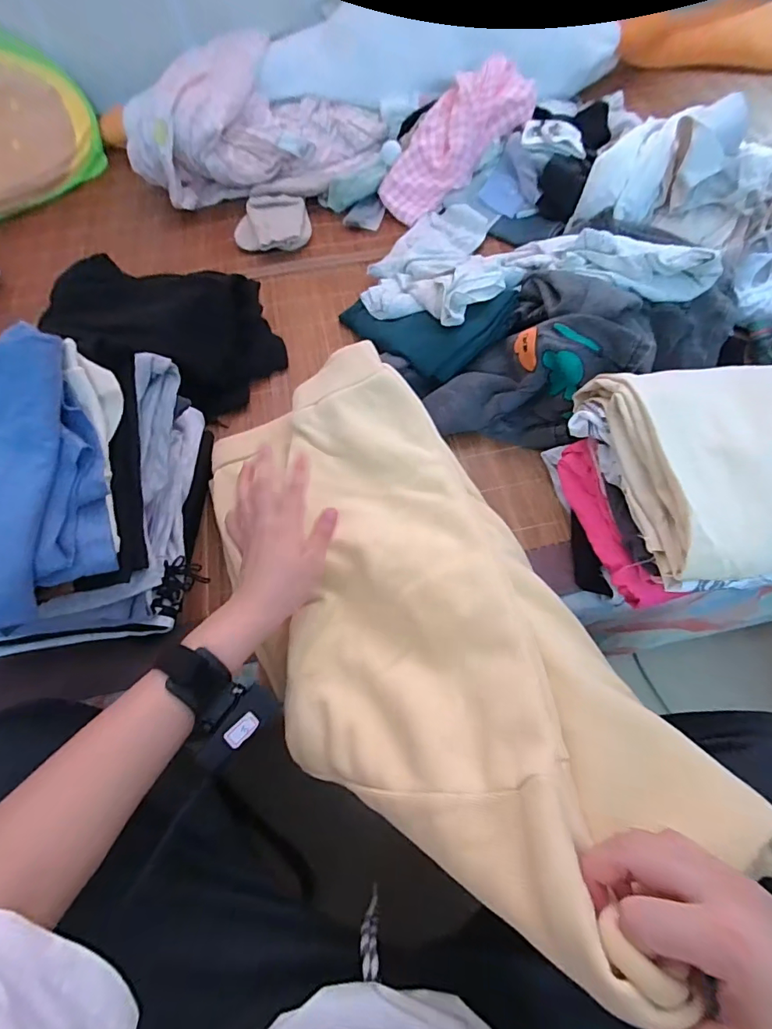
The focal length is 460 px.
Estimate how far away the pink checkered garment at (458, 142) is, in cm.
74.5
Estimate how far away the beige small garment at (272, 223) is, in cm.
76.3
